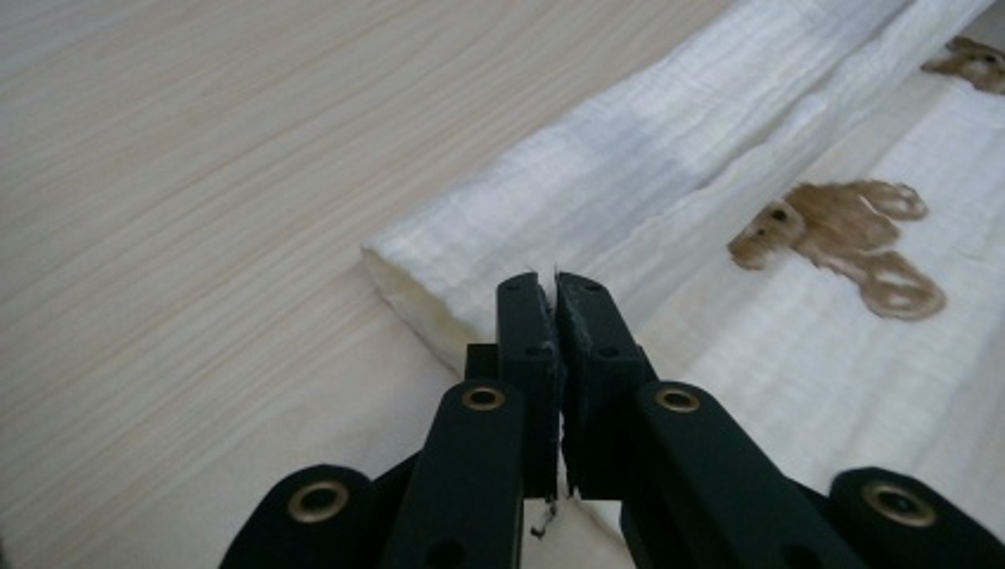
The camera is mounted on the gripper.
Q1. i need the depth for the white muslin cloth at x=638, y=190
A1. approximately 7.7 inches

